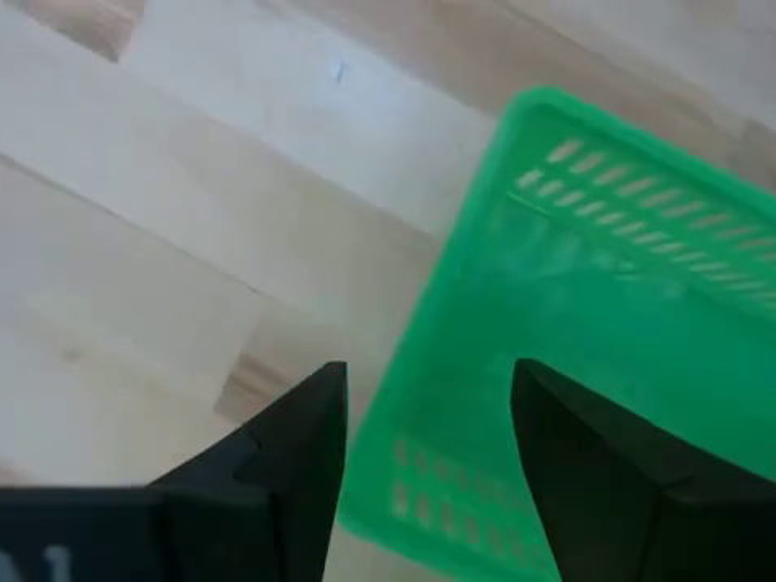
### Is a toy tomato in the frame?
No

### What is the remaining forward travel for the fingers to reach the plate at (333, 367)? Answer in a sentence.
This photo doesn't show any plate.

### How far is the green basket at (652, 324) laterally from where the fingertips are? Tell me briefly.
Best guess: 8.6 cm to the right.

